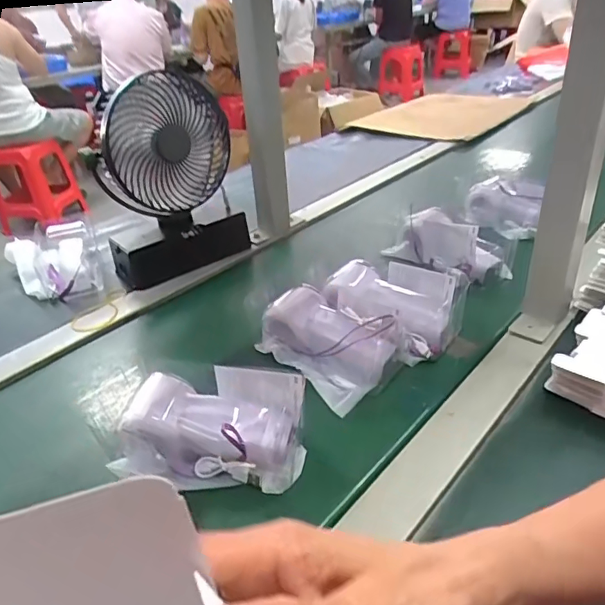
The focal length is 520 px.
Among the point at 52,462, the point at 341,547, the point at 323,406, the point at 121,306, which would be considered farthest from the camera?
the point at 121,306

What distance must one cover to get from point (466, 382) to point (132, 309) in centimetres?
44.7

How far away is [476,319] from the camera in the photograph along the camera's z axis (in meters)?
0.728

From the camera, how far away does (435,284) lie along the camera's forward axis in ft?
1.955

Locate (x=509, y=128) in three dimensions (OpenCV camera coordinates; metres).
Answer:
(0.570, -0.479, 1.440)

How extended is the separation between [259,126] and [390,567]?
66.4 centimetres

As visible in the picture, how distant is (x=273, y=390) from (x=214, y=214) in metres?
0.554

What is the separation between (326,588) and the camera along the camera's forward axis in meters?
0.186

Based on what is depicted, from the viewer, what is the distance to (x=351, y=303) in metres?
0.577

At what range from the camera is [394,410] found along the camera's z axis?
516 millimetres

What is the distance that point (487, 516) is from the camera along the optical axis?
1.444 ft

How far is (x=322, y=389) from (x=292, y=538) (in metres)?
0.350

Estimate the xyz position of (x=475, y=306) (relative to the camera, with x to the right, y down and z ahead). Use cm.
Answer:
(23.4, 0.5, 70.9)

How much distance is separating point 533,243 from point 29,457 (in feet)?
2.485

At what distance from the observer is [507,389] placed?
0.521 meters

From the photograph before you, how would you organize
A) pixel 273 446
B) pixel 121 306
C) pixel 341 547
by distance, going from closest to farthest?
pixel 341 547 → pixel 273 446 → pixel 121 306

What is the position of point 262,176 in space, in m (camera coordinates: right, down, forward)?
(-0.062, -0.194, 0.810)

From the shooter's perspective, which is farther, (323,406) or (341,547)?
(323,406)

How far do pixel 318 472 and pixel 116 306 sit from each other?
391 millimetres

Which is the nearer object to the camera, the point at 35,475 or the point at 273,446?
the point at 273,446

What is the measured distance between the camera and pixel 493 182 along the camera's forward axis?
823 millimetres

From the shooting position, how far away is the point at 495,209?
0.859m

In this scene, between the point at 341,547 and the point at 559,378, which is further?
the point at 559,378
